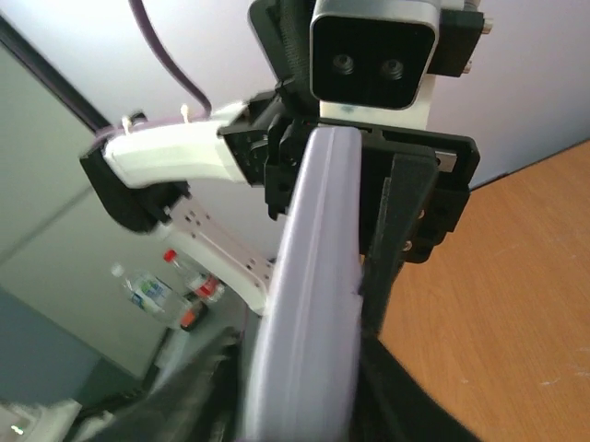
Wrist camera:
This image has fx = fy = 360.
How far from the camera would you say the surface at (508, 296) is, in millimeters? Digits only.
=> 477
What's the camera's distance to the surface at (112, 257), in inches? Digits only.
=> 43.9
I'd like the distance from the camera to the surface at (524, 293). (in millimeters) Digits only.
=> 467
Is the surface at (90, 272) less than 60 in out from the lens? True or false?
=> true
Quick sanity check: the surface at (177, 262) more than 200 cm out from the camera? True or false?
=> false
